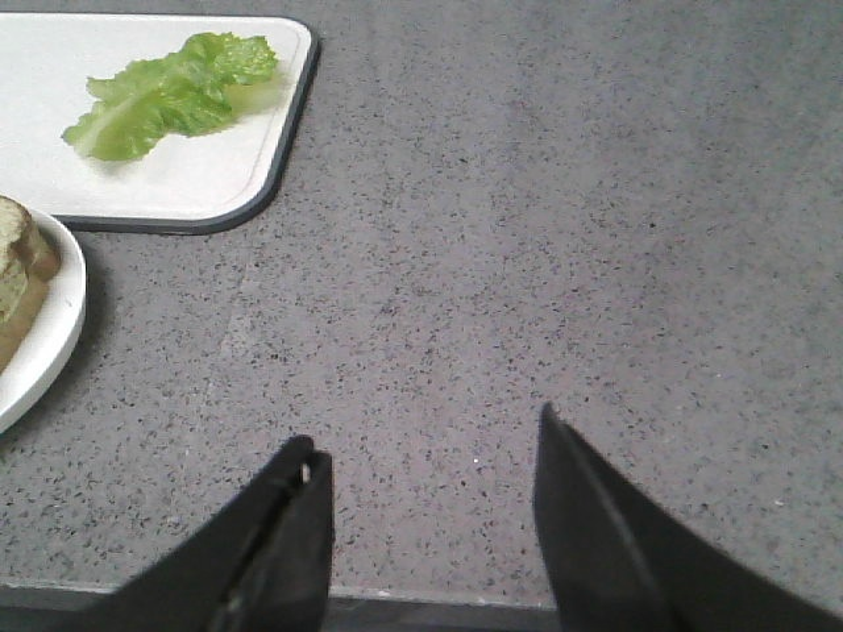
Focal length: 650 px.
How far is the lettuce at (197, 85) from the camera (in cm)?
43.1
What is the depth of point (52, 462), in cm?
29.9
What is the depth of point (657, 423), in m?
0.306
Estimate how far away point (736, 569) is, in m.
0.070
